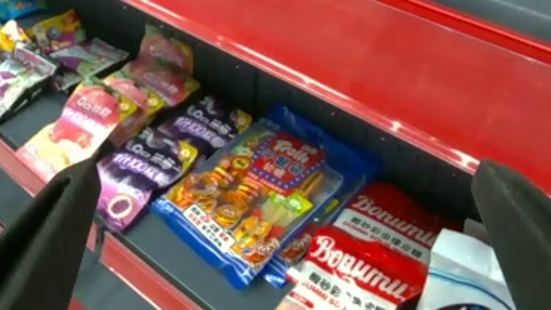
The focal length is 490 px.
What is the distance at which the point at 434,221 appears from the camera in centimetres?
60.3

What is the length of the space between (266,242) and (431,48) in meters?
0.420

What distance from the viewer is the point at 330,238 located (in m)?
0.540

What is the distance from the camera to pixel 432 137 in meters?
0.161

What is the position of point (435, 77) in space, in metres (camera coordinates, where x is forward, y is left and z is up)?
(0.157, -0.049, 0.023)

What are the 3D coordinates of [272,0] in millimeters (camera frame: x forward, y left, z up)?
(184, 1, 55)

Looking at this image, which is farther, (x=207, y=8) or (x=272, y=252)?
(x=272, y=252)

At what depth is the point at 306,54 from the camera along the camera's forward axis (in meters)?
0.180

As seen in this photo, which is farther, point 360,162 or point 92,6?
point 92,6

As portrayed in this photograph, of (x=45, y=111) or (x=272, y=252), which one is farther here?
(x=45, y=111)

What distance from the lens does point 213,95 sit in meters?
0.769

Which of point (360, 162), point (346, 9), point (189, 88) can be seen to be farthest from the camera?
point (189, 88)

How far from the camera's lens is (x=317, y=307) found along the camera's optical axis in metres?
0.499

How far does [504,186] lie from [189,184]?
51.7 centimetres

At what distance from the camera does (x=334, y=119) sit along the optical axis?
0.661 m

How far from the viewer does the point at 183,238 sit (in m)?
0.576

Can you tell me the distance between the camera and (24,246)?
94 mm

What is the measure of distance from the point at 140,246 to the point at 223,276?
0.114m

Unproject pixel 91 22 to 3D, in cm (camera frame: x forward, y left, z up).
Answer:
(92.5, 34.3, 24.6)

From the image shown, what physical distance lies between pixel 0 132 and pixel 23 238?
731 millimetres

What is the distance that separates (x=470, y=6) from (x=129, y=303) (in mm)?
940

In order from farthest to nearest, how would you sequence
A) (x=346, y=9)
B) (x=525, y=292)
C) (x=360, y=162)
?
1. (x=360, y=162)
2. (x=346, y=9)
3. (x=525, y=292)

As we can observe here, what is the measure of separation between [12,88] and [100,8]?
23.0cm
